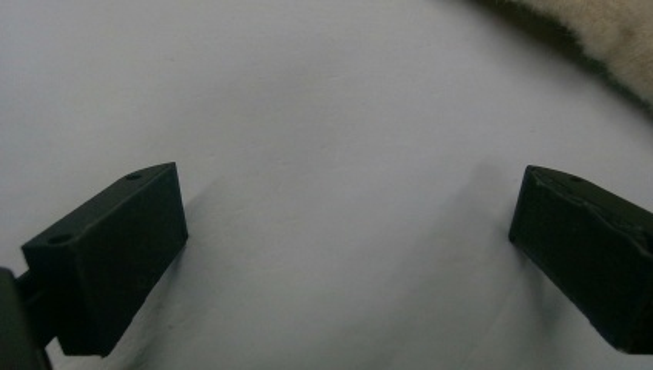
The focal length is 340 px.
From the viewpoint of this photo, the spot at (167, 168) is 7.9 cm away.
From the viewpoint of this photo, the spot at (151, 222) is 7.2 cm away.
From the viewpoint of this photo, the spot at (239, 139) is 10.9 cm away.
